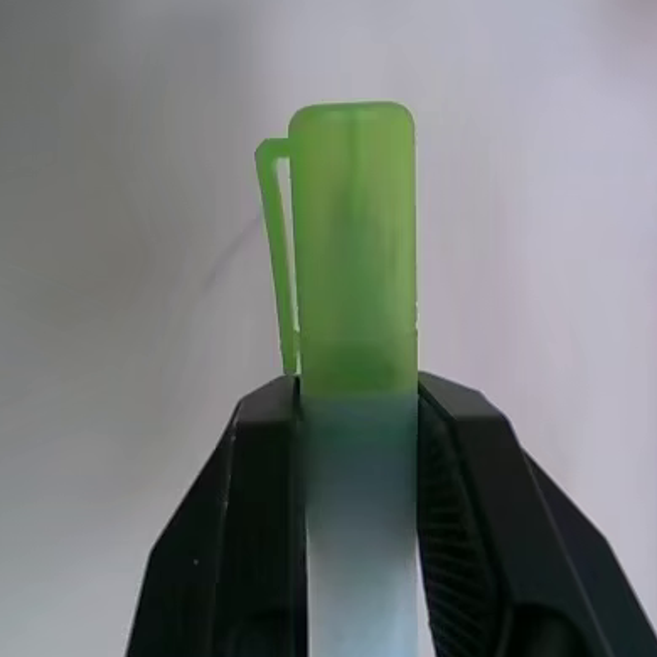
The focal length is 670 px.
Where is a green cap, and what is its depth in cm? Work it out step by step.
Position in the image: (347, 150)
Endpoints: (334, 105), (340, 395)
Size in the image = √((340 - 334)² + (395 - 105)²) = 290 px
Actual size ≈ 3.5 cm
Distance from the camera = focal length · actual size / size in the image = 670 · 3.5 / 290 = 8.1 cm
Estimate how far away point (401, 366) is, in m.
0.083
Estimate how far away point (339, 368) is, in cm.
8.3
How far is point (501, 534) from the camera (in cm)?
6.2
